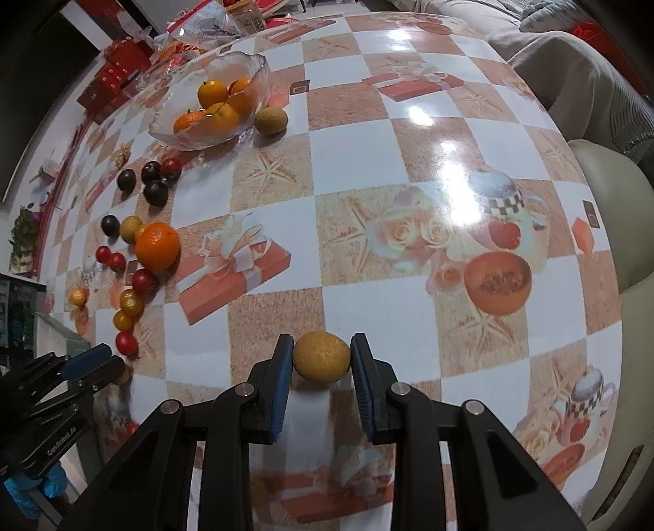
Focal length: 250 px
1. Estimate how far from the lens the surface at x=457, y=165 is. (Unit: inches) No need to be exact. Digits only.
6
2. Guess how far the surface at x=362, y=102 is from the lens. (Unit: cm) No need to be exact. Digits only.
18
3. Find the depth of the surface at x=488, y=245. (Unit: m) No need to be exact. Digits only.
0.14
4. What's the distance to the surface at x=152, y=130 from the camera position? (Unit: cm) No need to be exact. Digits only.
16
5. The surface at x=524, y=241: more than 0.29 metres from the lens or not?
No
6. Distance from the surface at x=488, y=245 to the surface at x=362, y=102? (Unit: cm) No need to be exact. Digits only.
16
